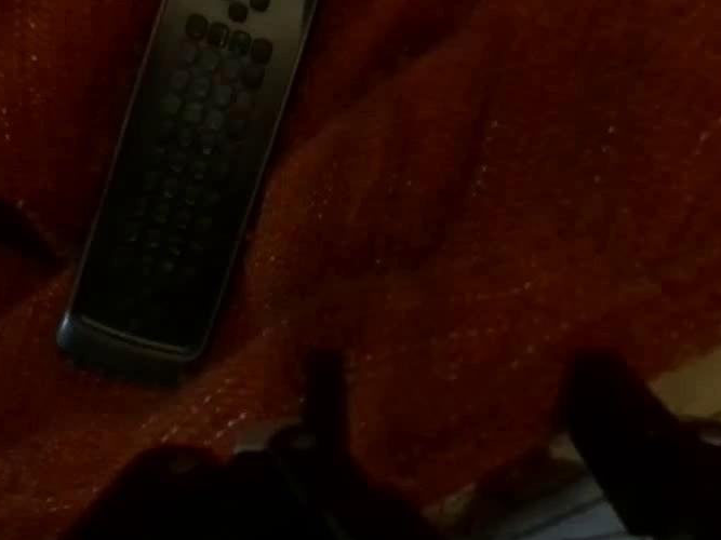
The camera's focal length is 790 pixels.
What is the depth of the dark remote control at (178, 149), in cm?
26.5
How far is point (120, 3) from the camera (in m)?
0.26
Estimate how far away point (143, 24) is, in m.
0.27
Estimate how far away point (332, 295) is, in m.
0.21
